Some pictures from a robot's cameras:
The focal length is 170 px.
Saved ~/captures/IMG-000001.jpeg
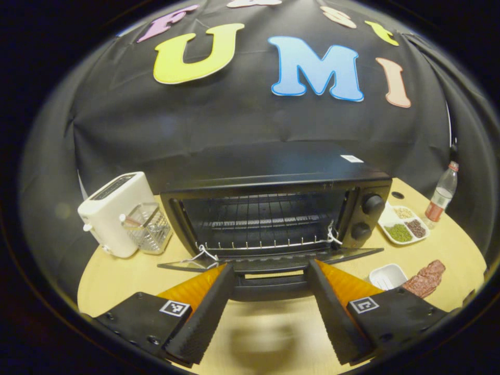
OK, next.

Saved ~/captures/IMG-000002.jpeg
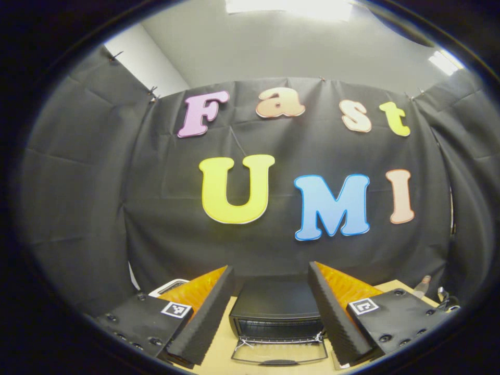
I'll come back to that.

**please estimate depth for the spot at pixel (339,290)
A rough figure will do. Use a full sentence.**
From the lens, the spot at pixel (339,290) is about 8 cm away.

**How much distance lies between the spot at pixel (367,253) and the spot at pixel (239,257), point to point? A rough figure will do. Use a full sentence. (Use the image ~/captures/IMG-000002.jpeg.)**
The spot at pixel (239,257) lies at a distance from the spot at pixel (367,253) of about 59 cm.

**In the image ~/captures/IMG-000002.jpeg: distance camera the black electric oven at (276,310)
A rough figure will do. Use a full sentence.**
From the lens, the black electric oven at (276,310) is about 33 cm away.

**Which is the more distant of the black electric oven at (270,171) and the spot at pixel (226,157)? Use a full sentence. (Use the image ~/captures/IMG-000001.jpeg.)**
Given the black electric oven at (270,171) and the spot at pixel (226,157), the farther one from the lens is the spot at pixel (226,157).

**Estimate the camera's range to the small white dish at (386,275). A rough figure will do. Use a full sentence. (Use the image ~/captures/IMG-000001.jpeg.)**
From the lens, the small white dish at (386,275) is about 18 cm away.

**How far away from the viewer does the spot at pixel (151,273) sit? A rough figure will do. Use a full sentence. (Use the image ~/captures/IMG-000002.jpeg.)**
The spot at pixel (151,273) has a depth from the camera of 70 cm.

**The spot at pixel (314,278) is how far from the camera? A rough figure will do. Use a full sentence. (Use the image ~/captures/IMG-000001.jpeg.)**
The depth of the spot at pixel (314,278) is 11 cm.

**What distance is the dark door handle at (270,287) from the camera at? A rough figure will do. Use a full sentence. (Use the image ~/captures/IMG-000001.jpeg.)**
The dark door handle at (270,287) is at a depth of 12 cm.

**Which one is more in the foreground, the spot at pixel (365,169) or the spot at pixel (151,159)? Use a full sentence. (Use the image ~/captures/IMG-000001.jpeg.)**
Comparing the spot at pixel (365,169) with the spot at pixel (151,159), the nearer to the camera is the spot at pixel (365,169).

